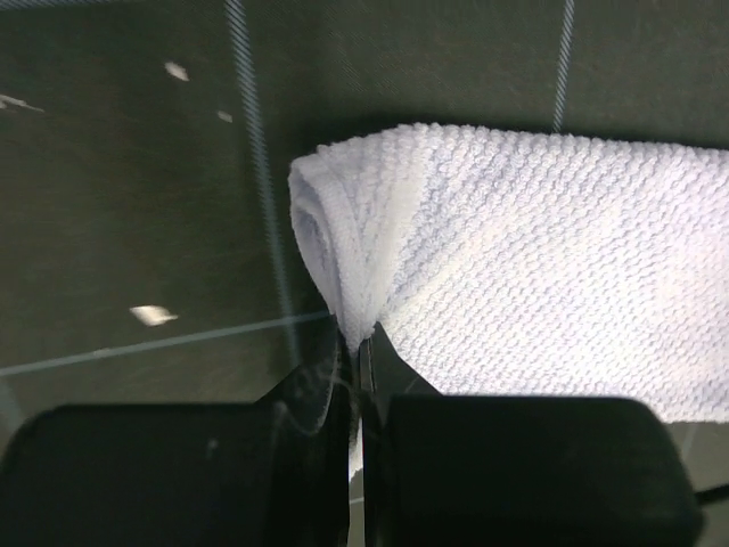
The spot at pixel (299, 226) sits 14.1 cm from the camera.
Measured from the camera, the spot at pixel (603, 325) sits behind the spot at pixel (449, 158) by 3.8 cm.
Measured in 3D, the distance from the spot at pixel (481, 375) to the spot at pixel (48, 100) is 17.1 cm.
In camera coordinates, the spot at pixel (48, 100) has a depth of 12.4 cm.
The scene depth at the spot at pixel (439, 164) is 14.5 cm.
Of the two, the spot at pixel (481, 375) and the spot at pixel (209, 247), the farther is the spot at pixel (481, 375).
The actual distance between the spot at pixel (209, 247) and the spot at pixel (449, 158) is close to 8.5 cm.
Going straight from the spot at pixel (603, 325) to the spot at pixel (439, 164) covers 10.1 cm.
